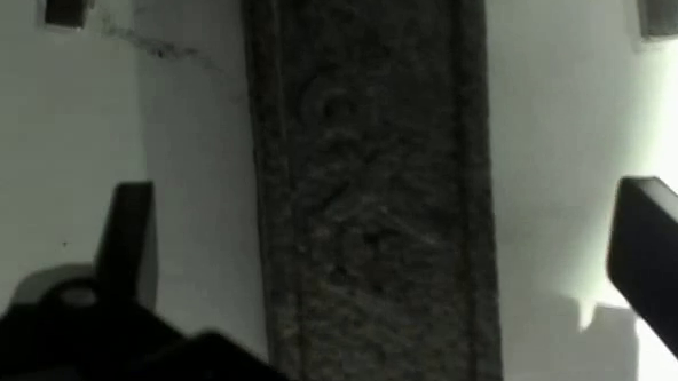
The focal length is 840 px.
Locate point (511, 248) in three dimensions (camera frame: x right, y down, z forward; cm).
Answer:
(4.1, 1.4, 21.3)

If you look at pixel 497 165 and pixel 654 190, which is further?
pixel 497 165

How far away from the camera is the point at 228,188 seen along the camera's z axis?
20.7cm

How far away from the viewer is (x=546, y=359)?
21.7 centimetres

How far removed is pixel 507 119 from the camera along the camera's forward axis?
0.208 m

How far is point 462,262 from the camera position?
18.5 cm

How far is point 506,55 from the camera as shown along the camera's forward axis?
0.205 metres

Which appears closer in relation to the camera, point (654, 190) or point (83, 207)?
point (654, 190)

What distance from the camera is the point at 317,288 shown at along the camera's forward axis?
0.183m

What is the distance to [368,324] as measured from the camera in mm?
185

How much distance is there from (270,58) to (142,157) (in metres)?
0.050

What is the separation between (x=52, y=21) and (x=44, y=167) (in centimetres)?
3.7

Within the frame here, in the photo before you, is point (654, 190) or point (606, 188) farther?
point (606, 188)

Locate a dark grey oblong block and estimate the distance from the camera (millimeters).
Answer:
(369, 89), 178 millimeters

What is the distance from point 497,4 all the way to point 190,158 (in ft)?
0.271

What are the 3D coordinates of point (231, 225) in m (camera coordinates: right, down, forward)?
(-0.027, 0.009, 0.209)

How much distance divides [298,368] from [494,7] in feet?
0.314

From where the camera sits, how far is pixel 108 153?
0.205 m
